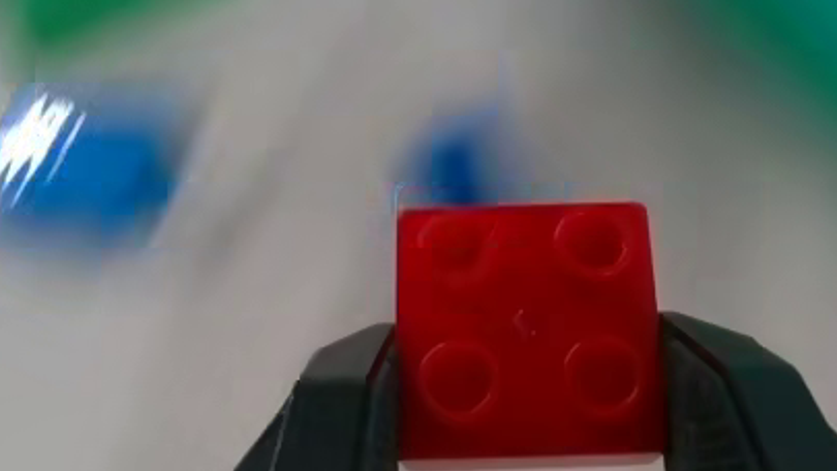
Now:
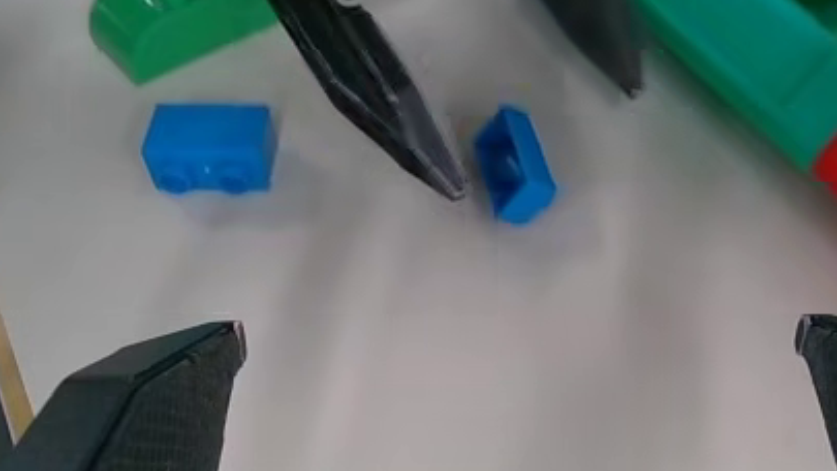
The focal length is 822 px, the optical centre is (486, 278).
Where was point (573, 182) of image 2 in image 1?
hidden
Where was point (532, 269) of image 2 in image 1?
hidden
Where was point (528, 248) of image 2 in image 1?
hidden
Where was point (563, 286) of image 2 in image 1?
hidden
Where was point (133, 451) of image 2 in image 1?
on the gripper
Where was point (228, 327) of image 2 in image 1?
on the gripper
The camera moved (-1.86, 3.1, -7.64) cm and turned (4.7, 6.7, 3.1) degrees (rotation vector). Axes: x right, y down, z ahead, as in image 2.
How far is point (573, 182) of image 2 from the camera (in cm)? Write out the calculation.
Same point in image 1: hidden, so can't triangulate
Estimated depth ≈ 22.9 cm
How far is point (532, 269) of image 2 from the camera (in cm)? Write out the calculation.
Same point in image 1: hidden, so can't triangulate
Estimated depth ≈ 21.2 cm
